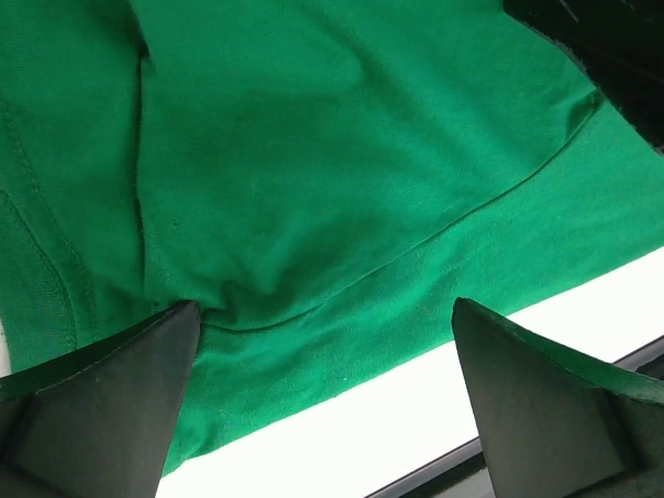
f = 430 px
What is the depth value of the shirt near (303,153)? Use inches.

About 5.5 in.

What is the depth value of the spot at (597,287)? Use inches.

About 9.8 in.

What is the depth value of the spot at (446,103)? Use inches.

About 5.8 in.

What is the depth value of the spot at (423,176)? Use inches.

About 6.2 in.

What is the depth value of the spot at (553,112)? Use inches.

About 6.7 in.

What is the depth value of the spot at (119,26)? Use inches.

About 4.1 in.

